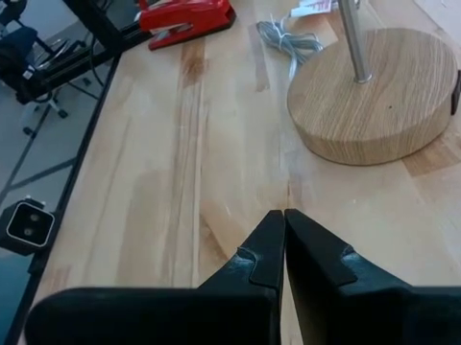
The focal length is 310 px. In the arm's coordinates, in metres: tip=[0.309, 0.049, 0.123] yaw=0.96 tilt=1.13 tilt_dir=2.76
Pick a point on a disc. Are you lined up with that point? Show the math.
Disc: at (375, 91)
Spot straight below the gripper: (367, 318)
Offset right in the picture ~ 0.049 m
Offset up in the picture ~ 0.157 m
Picture right, in the arm's axes = (cos(yaw), sin(yaw)) = (cos(0.96), sin(0.96)) = (0.574, 0.819)
Picture up, in the arm's axes = (-sin(yaw), cos(yaw)) = (-0.819, 0.574)
Move = offset right * picture right + offset up * picture up = 0.049 * (0.574, 0.819) + 0.157 * (-0.819, 0.574) = (-0.100, 0.130) m
New position = tip + move = (0.309, 0.049) + (-0.100, 0.130) = (0.209, 0.179) m
Distance to move = sqrt((-0.100)**2 + 0.130**2) = 0.164 m
Lined up (within 0.02 m)? 0.164 >= 0.02, so no
